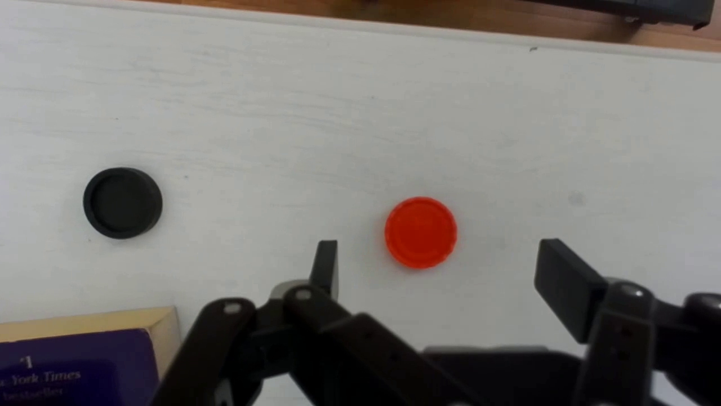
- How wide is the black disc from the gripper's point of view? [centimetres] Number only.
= 3.3
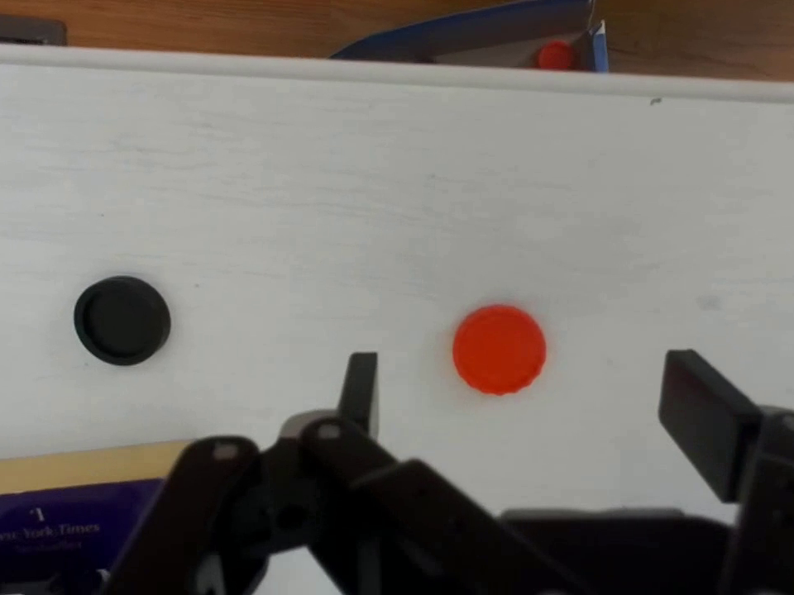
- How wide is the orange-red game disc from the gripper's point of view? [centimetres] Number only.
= 3.3
